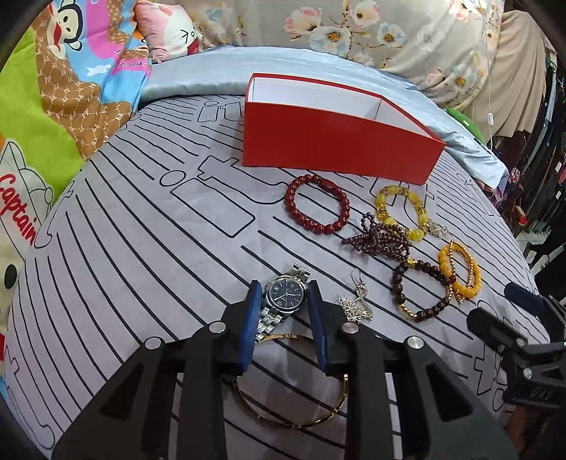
Prompt: What distance separates pixel (118, 331) from the camera? In cm, please. Digits only.
Response: 9.2

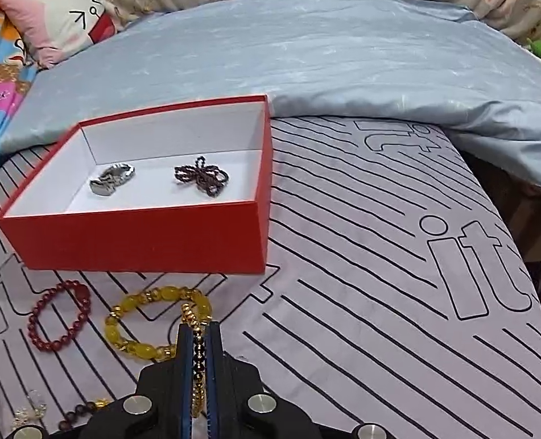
Prompt: What distance separates pixel (470, 314) from the camera? In cm, please. Digits only.
Response: 21.6

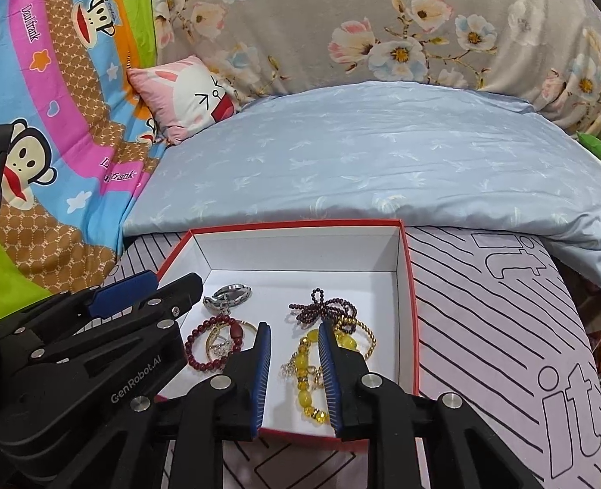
Prompt: What distance separates pixel (157, 211) from the camera? In cm, please. Digits only.
Response: 41.5

